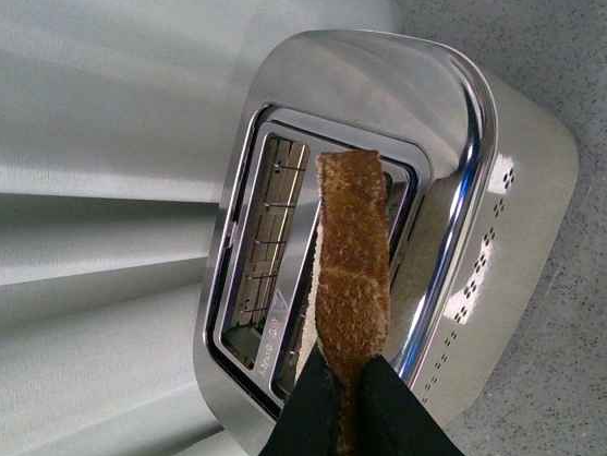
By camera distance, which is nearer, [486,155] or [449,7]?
[486,155]

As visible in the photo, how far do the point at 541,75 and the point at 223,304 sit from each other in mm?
276

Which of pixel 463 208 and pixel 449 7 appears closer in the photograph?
pixel 463 208

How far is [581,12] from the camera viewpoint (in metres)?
0.301

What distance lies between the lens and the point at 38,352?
0.282 meters

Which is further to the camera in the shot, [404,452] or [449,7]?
[449,7]

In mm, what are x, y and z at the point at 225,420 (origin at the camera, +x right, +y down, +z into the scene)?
(-52, 128, 281)

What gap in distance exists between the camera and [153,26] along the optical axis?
30.4 centimetres

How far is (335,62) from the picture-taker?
0.215m

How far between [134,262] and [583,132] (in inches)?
12.89

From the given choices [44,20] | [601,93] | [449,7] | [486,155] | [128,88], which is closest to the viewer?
[486,155]

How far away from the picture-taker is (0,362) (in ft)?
0.878

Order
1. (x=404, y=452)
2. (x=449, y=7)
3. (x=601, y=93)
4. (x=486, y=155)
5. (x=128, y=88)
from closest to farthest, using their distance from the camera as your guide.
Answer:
1. (x=404, y=452)
2. (x=486, y=155)
3. (x=601, y=93)
4. (x=128, y=88)
5. (x=449, y=7)

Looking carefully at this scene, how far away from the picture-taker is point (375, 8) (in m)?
0.407

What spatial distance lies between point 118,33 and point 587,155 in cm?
33.2

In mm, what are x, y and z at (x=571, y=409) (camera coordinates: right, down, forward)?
(190, 129, 304)

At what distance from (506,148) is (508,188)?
0.022 meters

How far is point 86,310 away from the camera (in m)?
0.318

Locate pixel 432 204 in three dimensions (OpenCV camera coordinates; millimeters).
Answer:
(53, -9, 179)

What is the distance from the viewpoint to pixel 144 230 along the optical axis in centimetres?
32.3

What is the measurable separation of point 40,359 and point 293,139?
0.734 feet

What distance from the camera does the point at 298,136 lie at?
0.755 ft

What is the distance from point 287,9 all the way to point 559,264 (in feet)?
0.892
